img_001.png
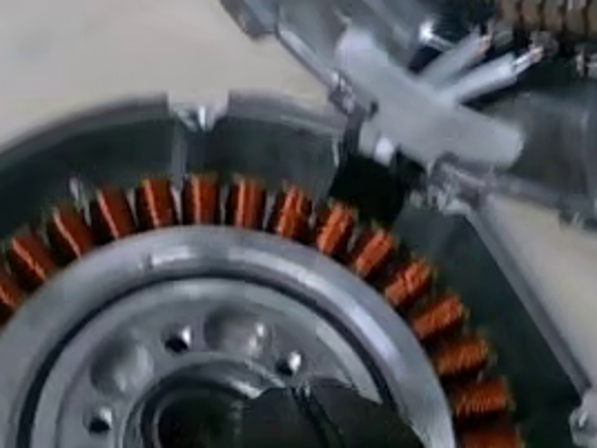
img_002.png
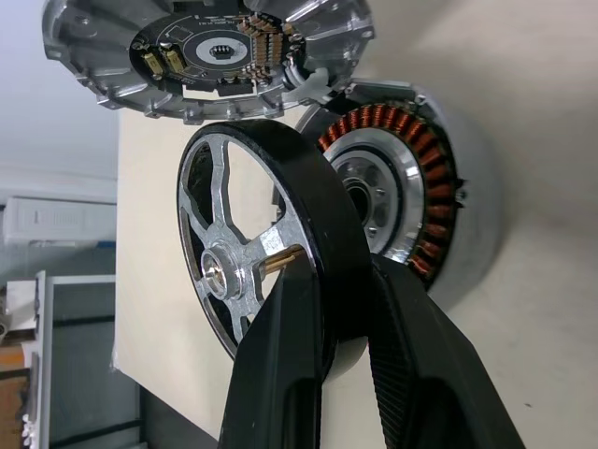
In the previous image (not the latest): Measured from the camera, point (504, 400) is 11.4 centimetres away.
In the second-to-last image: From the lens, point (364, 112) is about 11.6 centimetres away.
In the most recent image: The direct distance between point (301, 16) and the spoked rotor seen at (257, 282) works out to 7.8 centimetres.
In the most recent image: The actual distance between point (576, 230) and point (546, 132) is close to 3.1 centimetres.
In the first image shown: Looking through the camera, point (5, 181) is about 11.1 centimetres away.
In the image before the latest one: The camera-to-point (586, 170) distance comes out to 10.4 centimetres.
